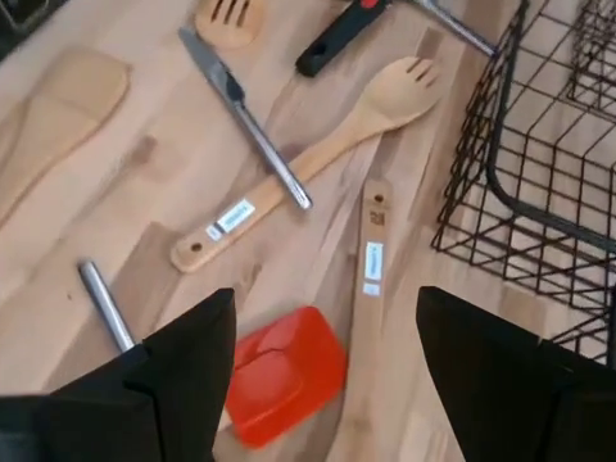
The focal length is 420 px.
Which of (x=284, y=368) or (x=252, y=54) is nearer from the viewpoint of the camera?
(x=284, y=368)

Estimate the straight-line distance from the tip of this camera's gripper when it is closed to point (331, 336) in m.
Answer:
0.18

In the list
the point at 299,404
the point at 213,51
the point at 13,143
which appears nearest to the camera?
the point at 299,404

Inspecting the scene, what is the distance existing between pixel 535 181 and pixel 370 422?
0.25 metres

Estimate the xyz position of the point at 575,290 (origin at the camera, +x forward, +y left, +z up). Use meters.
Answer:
(0.334, -0.212, -0.047)

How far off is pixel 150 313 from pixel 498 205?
0.29 meters

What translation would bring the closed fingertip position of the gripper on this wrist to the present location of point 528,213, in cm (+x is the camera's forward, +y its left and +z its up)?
(9.6, -10.1, 2.7)

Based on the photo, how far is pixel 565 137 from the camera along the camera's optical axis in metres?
0.40

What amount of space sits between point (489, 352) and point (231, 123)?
306mm

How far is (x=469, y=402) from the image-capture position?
8.2cm

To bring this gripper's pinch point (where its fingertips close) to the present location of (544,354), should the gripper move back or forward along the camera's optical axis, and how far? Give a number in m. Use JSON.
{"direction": "back", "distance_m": 0.040}

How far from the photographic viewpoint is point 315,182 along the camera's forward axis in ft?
1.10

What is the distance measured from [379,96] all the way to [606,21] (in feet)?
1.02

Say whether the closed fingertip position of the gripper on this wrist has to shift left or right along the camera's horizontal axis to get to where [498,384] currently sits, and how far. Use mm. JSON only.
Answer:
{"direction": "right", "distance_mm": 26}

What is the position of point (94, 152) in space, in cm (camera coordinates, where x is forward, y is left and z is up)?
(30.8, 16.2, 6.0)

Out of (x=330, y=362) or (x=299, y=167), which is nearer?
(x=330, y=362)

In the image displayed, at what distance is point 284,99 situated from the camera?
36.3 cm

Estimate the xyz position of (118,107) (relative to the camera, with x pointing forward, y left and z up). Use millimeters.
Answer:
(329, 153, 100)

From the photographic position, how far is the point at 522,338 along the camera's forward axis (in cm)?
7.6

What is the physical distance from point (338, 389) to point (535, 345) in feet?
0.70

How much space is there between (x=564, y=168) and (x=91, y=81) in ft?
1.37

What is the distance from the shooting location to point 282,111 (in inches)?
14.09

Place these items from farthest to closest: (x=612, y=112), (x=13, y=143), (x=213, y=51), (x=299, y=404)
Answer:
(x=612, y=112)
(x=213, y=51)
(x=13, y=143)
(x=299, y=404)

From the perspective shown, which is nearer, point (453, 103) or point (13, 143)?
point (13, 143)

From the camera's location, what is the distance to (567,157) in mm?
389

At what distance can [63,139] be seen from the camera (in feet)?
1.00

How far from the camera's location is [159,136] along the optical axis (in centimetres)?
32.5
